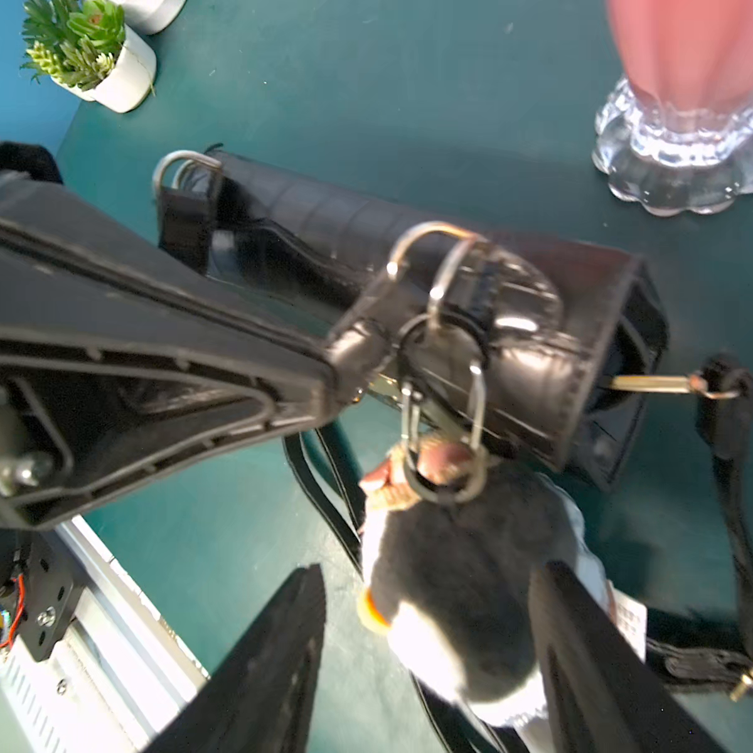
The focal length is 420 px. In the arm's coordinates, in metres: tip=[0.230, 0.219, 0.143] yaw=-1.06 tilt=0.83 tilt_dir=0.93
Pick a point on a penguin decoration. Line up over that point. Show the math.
Penguin decoration: at (462, 568)
Where the gripper would land: (469, 591)
Gap right in the picture ≈ -0.002 m
Gap up in the picture ≈ 0.006 m
Picture right, in the arm's axes = (cos(yaw), sin(yaw)) = (cos(-1.06), sin(-1.06)) = (0.489, -0.872)
Picture up, in the arm's axes = (-sin(yaw), cos(yaw)) = (0.872, 0.489)
Move = gap right · picture right + gap up · picture up = -0.002 · (0.489, -0.872) + 0.006 · (0.872, 0.489) = (0.004, 0.005) m
Goal = tip + move = (0.230, 0.219) + (0.004, 0.005) = (0.234, 0.224) m
Distance to move = √(0.004² + 0.005²) = 0.006 m
Lined up already (within 0.02 m)? 0.006 < 0.02, so yes
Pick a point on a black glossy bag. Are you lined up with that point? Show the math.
Black glossy bag: at (337, 214)
Where the gripper would land: (469, 591)
Gap right in the picture ≈ -0.041 m
Gap up in the picture ≈ 0.113 m
Picture right, in the arm's axes = (cos(yaw), sin(yaw)) = (cos(-1.06), sin(-1.06)) = (0.489, -0.872)
Picture up, in the arm's axes = (-sin(yaw), cos(yaw)) = (0.872, 0.489)
Move = gap right · picture right + gap up · picture up = -0.041 · (0.489, -0.872) + 0.113 · (0.872, 0.489) = (0.078, 0.091) m
Goal = tip + move = (0.230, 0.219) + (0.078, 0.091) = (0.308, 0.310) m
Distance to move = √(0.078² + 0.091²) = 0.120 m
Lined up (within 0.02 m)? 0.120 ≥ 0.02, so no
